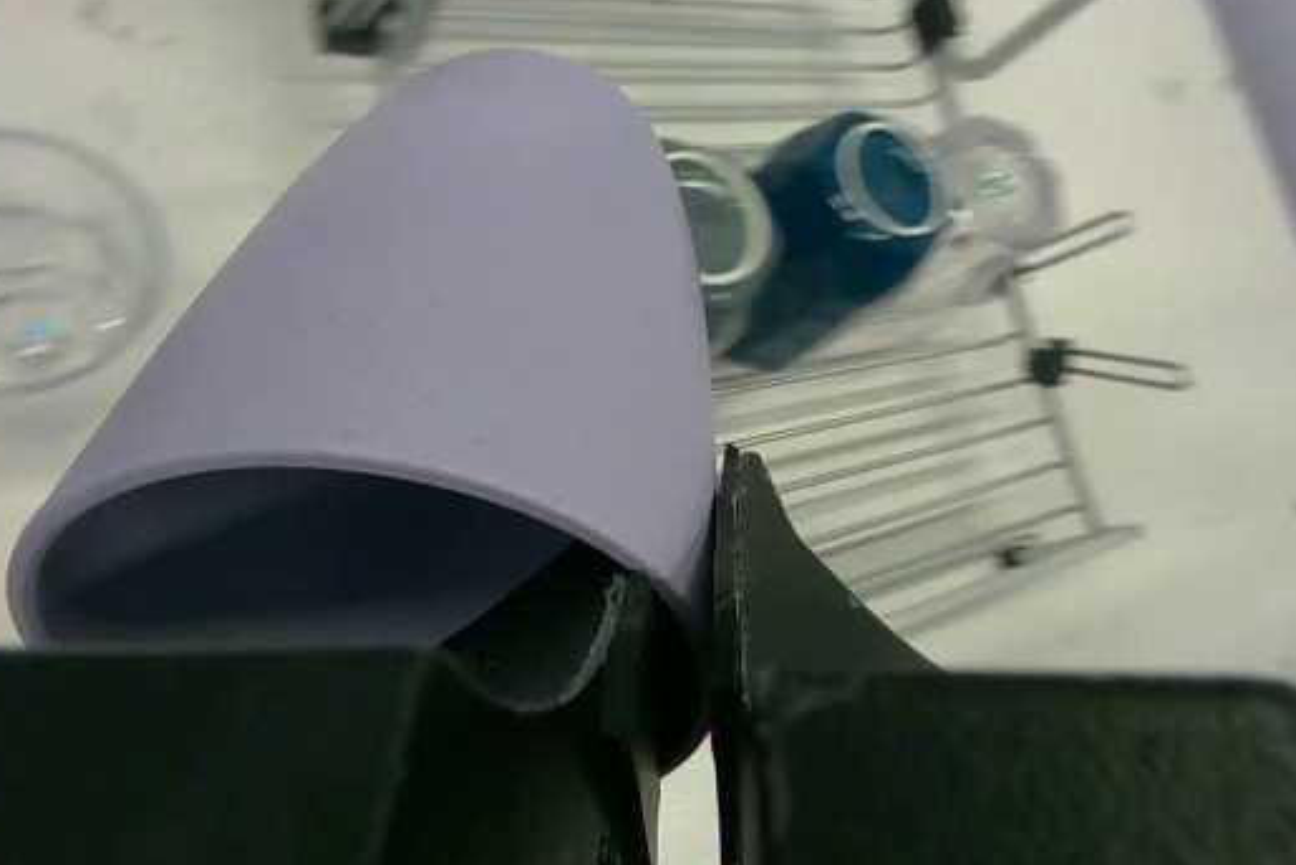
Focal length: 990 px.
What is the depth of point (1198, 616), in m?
0.605
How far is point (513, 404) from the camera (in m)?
0.095
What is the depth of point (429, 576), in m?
0.143
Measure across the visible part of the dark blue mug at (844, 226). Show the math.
Real size: about 8.9 cm
Edge pixels: (826, 337), (864, 114)
Size in pixels = sqrt((864 - 826)^2 + (337 - 114)^2) = 226 px
